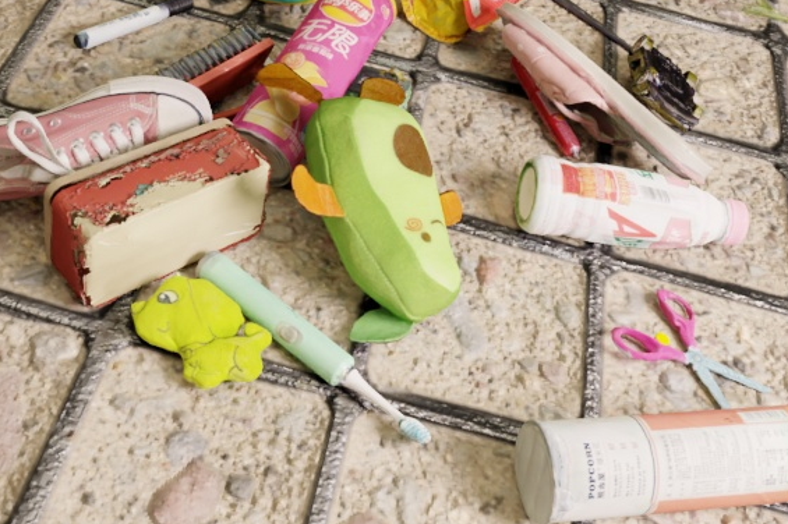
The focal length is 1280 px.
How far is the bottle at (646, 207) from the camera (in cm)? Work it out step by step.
Opposite edges: (517, 191), (750, 225)
Physical size across the view ≈ 20.2 cm
Size in pixels = √((750 − 517)² + (225 − 191)²) = 235 px
Distance = focal length × physical size / size in pixels = 1280 × 20.2 / 235 = 110.0 cm
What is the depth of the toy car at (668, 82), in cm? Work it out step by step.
Opposite edges: (628, 54), (700, 113)
Physical size across the view ≈ 9.0 cm
Size in pixels = √((700 − 628)² + (113 − 54)²) = 93 px
Distance = focal length × physical size / size in pixels = 1280 × 9.0 / 93 = 123.9 cm
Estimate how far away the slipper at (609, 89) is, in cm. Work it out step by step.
Opposite edges: (499, 15), (708, 174)
Physical size across the view ≈ 24.4 cm
Size in pixels = √((708 − 499)² + (174 − 15)²) = 263 px
Distance = focal length × physical size / size in pixels = 1280 × 24.4 / 263 = 118.8 cm
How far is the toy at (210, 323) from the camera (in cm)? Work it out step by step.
Opposite edges: (153, 286), (257, 378)
Physical size across the view ≈ 10.2 cm
Size in pixels = √((257 − 153)² + (378 − 286)²) = 139 px
Distance = focal length × physical size / size in pixels = 1280 × 10.2 / 139 = 93.9 cm
